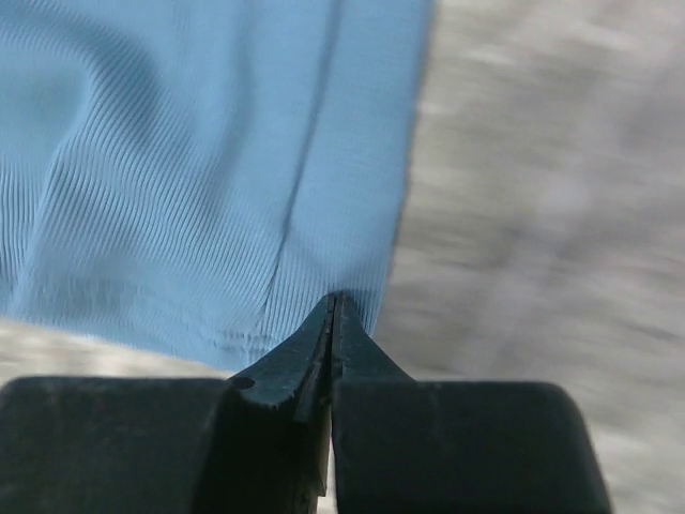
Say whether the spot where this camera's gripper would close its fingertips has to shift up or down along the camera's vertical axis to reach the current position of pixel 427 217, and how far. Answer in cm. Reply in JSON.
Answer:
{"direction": "up", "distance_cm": 3.1}

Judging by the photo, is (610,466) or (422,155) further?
(610,466)

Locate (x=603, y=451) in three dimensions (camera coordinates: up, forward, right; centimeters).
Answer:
(-7.6, 16.1, 9.7)

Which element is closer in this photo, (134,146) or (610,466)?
(134,146)

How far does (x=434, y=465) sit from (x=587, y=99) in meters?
0.13

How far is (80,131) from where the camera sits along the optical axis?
5.21 inches

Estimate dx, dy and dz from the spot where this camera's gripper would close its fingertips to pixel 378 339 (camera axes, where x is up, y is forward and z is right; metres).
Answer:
(-0.013, 0.006, 0.015)

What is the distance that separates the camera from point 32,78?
0.13m

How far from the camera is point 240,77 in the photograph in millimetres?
128

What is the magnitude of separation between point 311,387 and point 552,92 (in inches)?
4.33

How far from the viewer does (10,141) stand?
140mm

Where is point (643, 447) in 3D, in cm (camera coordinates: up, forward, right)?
(-7.3, 15.8, 11.1)

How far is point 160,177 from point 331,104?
6.0 cm

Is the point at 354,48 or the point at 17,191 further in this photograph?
the point at 17,191

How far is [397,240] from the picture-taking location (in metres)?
0.14

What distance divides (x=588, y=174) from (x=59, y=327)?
0.641 ft

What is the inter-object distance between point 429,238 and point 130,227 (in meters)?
0.10

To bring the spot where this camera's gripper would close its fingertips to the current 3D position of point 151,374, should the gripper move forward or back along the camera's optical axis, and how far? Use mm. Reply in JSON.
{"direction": "forward", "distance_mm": 19}

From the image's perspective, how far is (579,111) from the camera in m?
0.12

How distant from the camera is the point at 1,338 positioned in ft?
0.56

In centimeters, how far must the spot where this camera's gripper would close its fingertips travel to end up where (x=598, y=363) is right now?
9.6

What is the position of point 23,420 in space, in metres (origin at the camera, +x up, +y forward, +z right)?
(-0.013, 0.032, -0.025)

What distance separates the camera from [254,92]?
0.13m

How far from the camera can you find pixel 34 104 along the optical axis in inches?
5.33

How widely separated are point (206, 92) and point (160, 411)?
4.71 inches
